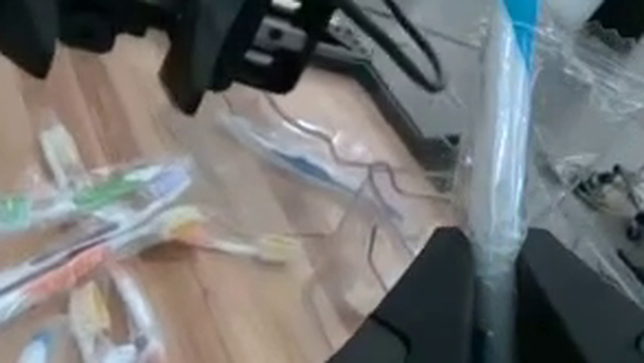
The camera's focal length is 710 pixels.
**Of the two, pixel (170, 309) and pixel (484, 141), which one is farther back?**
Pixel (170, 309).

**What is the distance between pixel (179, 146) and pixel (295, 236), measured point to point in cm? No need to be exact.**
11 cm.

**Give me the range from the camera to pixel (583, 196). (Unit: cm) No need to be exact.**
375 cm.

